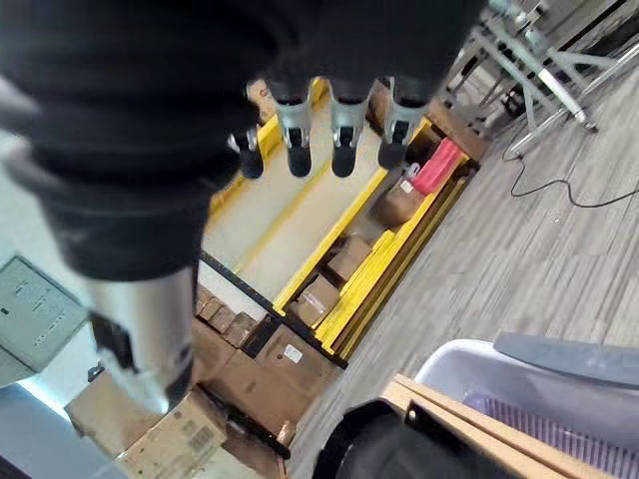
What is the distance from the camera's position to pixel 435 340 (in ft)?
4.251

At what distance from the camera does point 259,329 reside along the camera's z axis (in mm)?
1790

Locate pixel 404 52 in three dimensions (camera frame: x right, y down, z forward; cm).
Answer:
(2.4, -4.7, 7.4)

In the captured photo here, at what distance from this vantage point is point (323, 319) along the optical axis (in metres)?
1.798

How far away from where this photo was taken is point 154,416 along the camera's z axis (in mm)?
1331

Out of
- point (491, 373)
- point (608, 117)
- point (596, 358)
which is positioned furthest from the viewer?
point (608, 117)

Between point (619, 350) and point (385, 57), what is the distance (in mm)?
283

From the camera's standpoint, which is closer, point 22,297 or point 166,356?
point 166,356

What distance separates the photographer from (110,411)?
1.308m

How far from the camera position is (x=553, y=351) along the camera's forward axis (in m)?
0.268

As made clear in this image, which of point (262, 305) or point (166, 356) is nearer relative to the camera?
point (166, 356)

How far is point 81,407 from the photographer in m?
1.296

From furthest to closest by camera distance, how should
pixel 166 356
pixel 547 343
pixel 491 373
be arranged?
pixel 491 373
pixel 547 343
pixel 166 356

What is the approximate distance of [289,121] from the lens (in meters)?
0.149

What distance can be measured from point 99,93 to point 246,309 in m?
1.953

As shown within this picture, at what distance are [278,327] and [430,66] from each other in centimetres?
179.8

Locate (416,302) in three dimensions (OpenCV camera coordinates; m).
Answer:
(0.599, 0.259, 1.656)

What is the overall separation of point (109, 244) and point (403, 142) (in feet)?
0.495

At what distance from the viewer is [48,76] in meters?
0.047

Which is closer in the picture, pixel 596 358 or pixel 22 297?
pixel 596 358

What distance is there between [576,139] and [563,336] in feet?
3.615

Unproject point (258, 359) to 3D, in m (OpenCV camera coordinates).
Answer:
(-0.251, 0.591, 1.753)

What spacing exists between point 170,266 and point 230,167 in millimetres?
46
